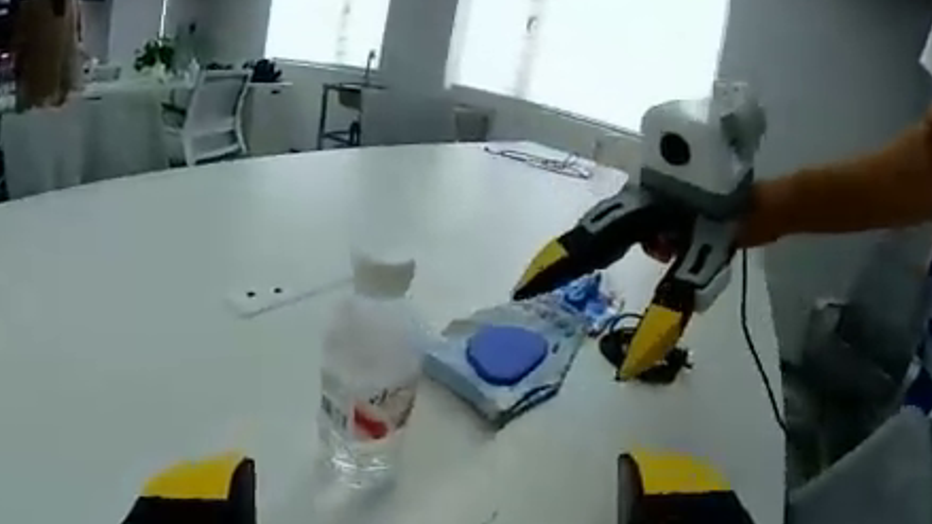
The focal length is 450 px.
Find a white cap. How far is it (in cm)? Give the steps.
Position in the image: (378, 274)
Endpoints: (353, 272), (412, 279)
Apparent span = sqrt((412 - 353)^2 + (279 - 272)^2) = 59 px
Real span ≈ 3.1 cm
Depth = focal length * real span / apparent span = 450 * 3.1 / 59 = 23.6 cm
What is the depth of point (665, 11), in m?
2.010
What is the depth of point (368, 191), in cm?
92.2
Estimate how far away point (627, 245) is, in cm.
29.8
